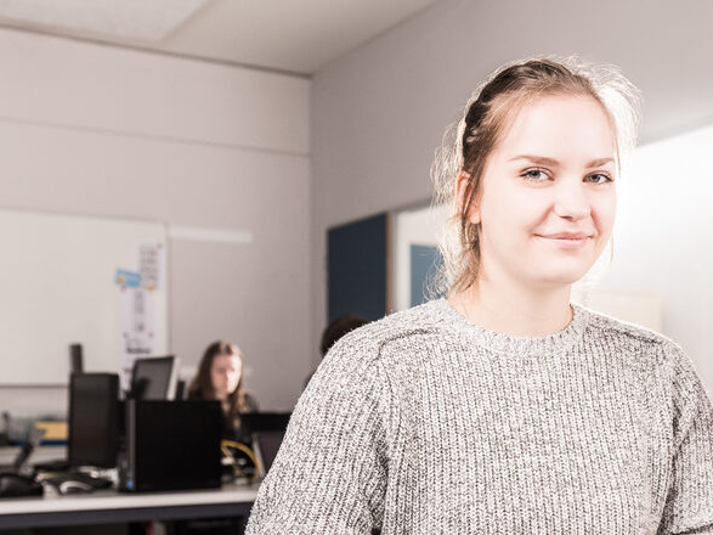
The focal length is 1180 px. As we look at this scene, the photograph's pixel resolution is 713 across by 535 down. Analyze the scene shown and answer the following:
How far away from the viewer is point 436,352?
1.16 m

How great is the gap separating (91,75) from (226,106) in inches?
30.6

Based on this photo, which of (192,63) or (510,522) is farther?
(192,63)

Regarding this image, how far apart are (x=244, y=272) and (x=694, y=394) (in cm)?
576

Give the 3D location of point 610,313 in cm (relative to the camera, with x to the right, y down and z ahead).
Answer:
(102, 18, 464)

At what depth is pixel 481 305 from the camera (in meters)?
1.20

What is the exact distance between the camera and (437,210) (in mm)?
1635

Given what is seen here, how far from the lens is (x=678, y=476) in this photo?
1186 mm

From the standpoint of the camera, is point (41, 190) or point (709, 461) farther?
point (41, 190)

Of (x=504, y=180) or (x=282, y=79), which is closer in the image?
(x=504, y=180)

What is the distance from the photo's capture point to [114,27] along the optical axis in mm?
6267

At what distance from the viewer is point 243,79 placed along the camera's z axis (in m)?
6.98

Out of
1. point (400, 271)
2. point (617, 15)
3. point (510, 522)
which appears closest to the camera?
point (510, 522)

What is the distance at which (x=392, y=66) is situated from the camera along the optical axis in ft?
20.5

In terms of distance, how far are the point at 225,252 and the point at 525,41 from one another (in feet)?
7.92

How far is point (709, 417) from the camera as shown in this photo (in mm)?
1216

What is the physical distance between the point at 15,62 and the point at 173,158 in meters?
0.95

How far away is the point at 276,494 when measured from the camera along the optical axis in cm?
111

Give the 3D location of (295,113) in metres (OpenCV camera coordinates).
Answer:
(-0.36, -0.92, 7.14)

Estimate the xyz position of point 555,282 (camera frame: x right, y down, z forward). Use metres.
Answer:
(0.20, 0.01, 1.14)

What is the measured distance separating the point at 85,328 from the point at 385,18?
226 cm

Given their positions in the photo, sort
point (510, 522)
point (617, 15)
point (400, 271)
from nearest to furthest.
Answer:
point (510, 522) → point (617, 15) → point (400, 271)

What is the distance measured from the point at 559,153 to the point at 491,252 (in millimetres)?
124
